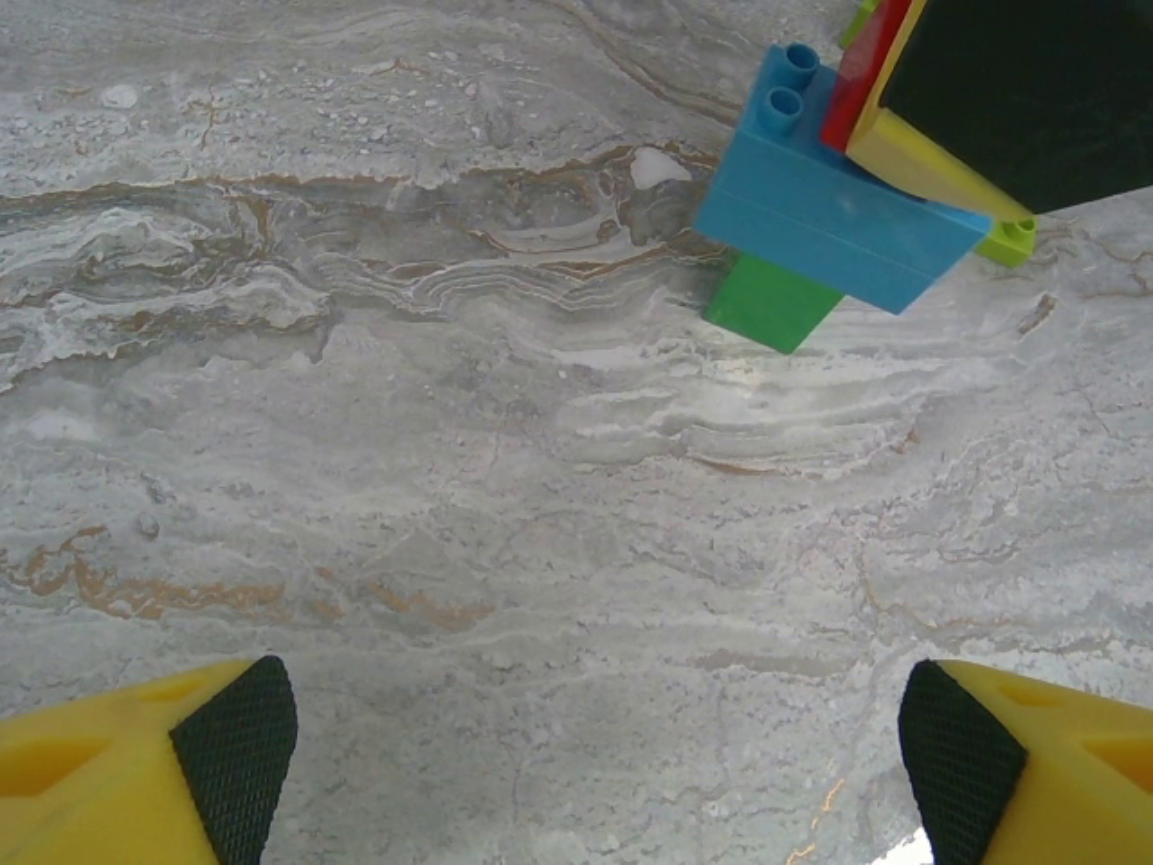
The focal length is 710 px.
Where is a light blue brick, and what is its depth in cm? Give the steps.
Pixel: (789, 202)
Edge pixels: (737, 133), (982, 238)
Span in the image = √((982 − 737)² + (238 − 133)²) = 267 px
Physical span ≈ 6.1 cm
Distance = focal length × physical span / span in the image = 710 × 6.1 / 267 = 16.2 cm
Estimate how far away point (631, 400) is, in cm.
21.9
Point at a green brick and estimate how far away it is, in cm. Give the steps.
Pixel: (766, 305)
Edge pixels: (721, 284), (816, 324)
Span in the image = √((816 − 721)² + (324 − 284)²) = 103 px
Physical span ≈ 3.1 cm
Distance = focal length × physical span / span in the image = 710 × 3.1 / 103 = 21.4 cm
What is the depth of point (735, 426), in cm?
22.1
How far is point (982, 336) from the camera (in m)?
0.248
